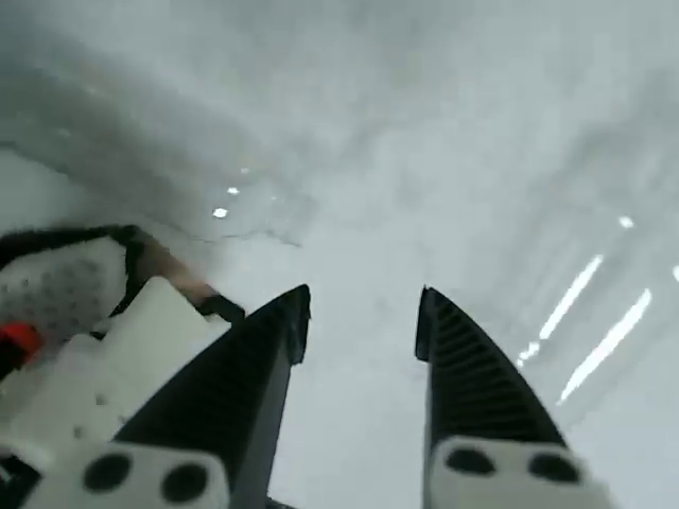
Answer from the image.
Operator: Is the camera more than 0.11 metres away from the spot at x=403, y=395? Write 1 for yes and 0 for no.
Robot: 1
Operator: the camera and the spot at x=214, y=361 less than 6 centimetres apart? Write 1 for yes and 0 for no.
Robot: 0
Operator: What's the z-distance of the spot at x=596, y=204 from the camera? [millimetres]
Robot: The camera is 188 millimetres from the spot at x=596, y=204.
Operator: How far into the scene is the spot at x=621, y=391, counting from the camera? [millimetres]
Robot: Roughly 219 millimetres.
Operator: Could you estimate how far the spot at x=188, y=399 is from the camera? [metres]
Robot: Roughly 0.092 metres from the viewpoint.
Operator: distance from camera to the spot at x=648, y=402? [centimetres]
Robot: Roughly 22.0 centimetres.
